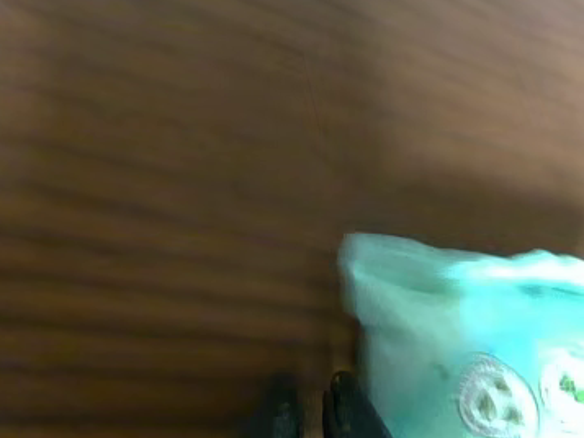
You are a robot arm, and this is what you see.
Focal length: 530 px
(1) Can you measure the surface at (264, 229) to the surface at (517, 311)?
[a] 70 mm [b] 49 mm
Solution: [b] 49 mm
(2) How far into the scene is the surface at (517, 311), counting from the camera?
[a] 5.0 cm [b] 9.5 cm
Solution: [b] 9.5 cm
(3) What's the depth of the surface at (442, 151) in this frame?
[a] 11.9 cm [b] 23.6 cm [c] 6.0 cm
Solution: [a] 11.9 cm
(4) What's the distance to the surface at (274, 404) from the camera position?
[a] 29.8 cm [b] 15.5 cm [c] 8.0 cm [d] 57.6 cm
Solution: [c] 8.0 cm
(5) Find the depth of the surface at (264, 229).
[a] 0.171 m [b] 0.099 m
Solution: [b] 0.099 m
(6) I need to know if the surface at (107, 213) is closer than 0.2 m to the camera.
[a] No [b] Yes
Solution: [b] Yes
